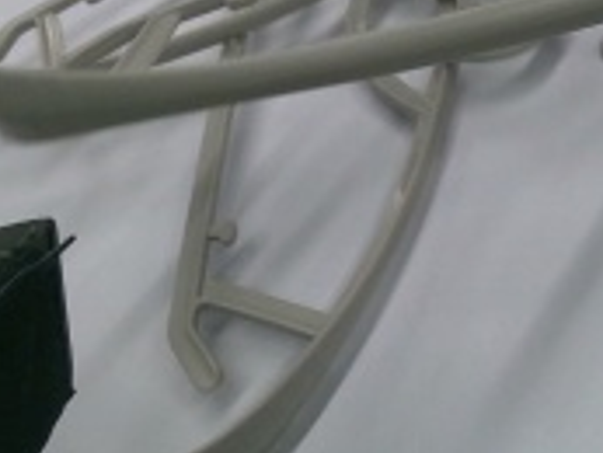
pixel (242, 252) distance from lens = 29 cm.
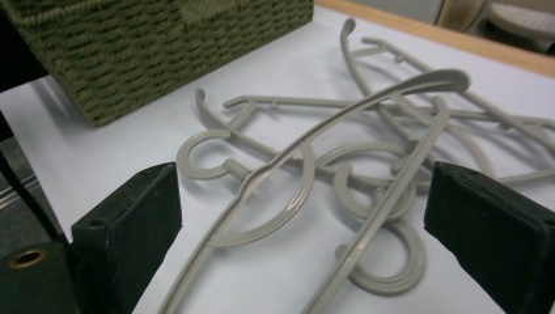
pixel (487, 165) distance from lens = 25 cm.
